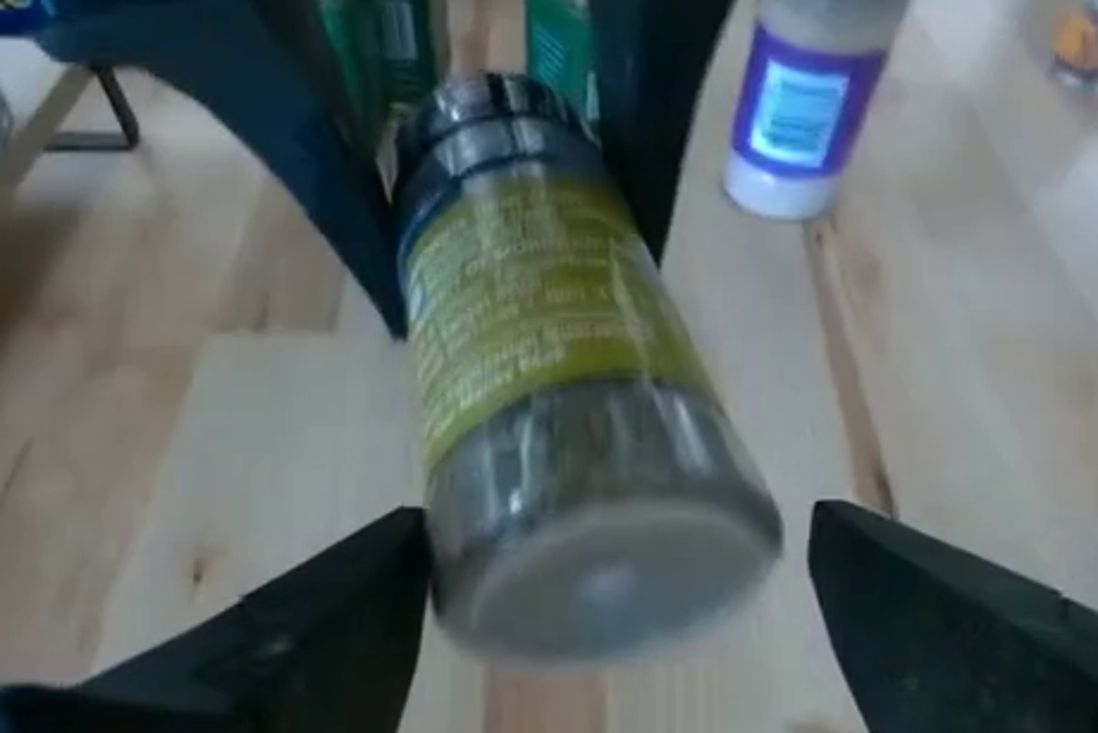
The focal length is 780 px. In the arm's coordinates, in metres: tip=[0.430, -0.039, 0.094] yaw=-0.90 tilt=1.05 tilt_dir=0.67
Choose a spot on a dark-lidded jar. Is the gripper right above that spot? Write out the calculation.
Dark-lidded jar: pixel (602, 516)
Spot straight below the gripper: (613, 537)
Error right in the picture ≈ -0.004 m
Error up in the picture ≈ -0.013 m, ignoring height (the point only appears above the landing spot because of the viewpoint)
Picture right, in the arm's axes = (cos(yaw), sin(yaw)) = (cos(-0.90), sin(-0.90)) = (0.622, -0.783)
Picture up, in the arm's axes = (-sin(yaw), cos(yaw)) = (0.783, 0.622)
Move = error right × picture right + error up × picture up = -0.004 × (0.622, -0.783) + (-0.013) × (0.783, 0.622) = (-0.013, -0.005) m
New position = tip + move = (0.430, -0.039) + (-0.013, -0.005) = (0.417, -0.044) m
Length of the move = √((-0.013)² + (-0.005)²) = 0.014 m
Lined up (within 0.02 m)? 0.014 < 0.02, so yes
